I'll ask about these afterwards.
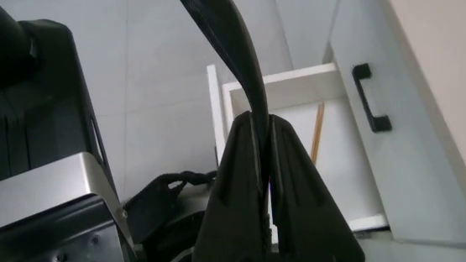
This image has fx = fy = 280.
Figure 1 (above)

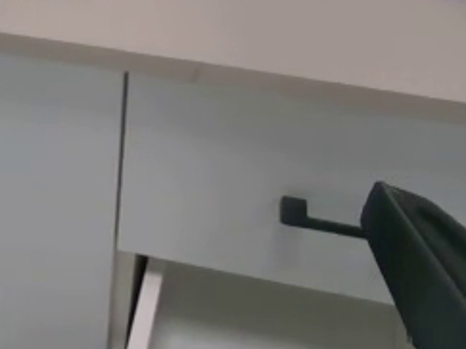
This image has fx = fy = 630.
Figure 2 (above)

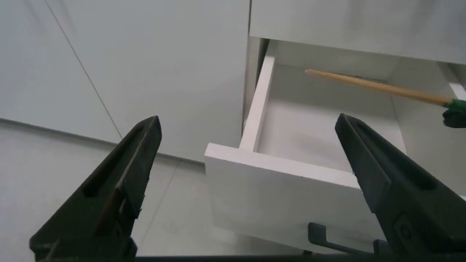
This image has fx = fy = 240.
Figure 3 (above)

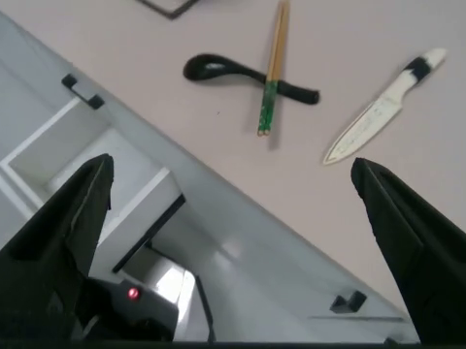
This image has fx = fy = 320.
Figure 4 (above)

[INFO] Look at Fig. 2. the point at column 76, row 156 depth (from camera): 0.497 m
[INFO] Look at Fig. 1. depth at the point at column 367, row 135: 0.394 m
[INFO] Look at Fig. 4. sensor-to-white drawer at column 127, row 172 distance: 0.794 m
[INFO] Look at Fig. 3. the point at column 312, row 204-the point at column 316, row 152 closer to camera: The point at column 312, row 204
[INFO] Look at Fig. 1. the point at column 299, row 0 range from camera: 0.714 m
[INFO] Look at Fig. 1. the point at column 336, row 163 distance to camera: 0.618 m
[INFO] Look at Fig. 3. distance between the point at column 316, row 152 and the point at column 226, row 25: 0.277 m
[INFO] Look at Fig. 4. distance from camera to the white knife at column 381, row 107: 0.380 m
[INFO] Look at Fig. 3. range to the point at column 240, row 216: 0.334 m
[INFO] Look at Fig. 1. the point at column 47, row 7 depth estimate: 1.615 m
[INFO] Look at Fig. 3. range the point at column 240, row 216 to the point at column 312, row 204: 0.113 m
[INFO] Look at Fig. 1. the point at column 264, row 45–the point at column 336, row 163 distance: 0.727 m
